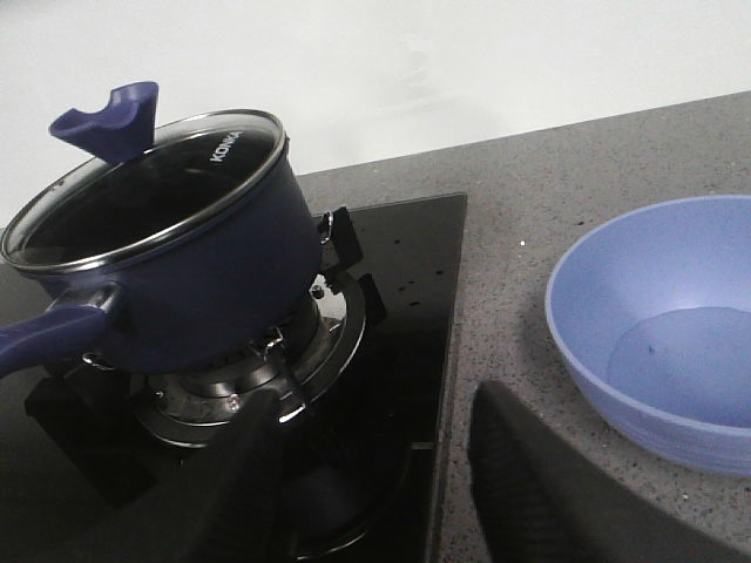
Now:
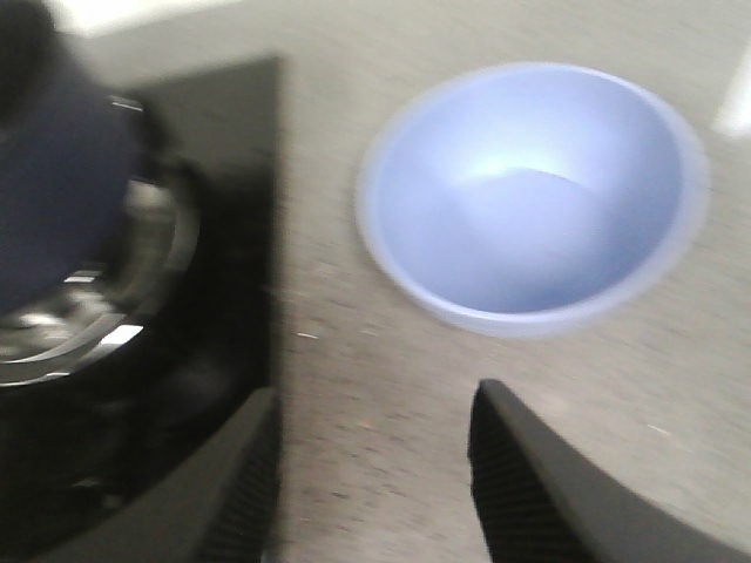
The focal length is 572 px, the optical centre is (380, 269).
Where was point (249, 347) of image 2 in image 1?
[402, 449]
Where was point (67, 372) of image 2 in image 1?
hidden
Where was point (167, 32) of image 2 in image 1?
[361, 176]
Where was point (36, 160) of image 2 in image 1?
[264, 229]
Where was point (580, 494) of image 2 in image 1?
on the gripper
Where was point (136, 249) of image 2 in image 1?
[309, 341]
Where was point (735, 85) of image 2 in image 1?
out of view
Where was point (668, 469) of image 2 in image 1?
out of view
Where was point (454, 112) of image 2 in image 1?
[646, 239]
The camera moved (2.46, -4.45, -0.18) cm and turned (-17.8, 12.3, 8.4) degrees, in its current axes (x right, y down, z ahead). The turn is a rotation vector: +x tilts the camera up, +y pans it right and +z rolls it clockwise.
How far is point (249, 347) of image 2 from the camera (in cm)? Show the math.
Match in image 1: (402, 449)
Lens distortion: small
With the camera's turn undone = (402, 449) rotated by (17.8, -12.3, -8.4) degrees = (292, 271)
Disparity in y = 271 - 347 = -76 px
Pixels from centre = 271 - 269 = 2 px
Depth = (focal length × move down - pixels from centre × move ahead) / disparity = (572 × (-4.45) - 2 × (-0.18)) / (-76) = (-2545.4 - (-0.36)) / (-76) = -2545.04 / (-76) = 33.5 cm
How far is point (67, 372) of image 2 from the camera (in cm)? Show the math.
Match in image 1: hidden, so can't triangulate
Estimated depth ≈ 34.2 cm
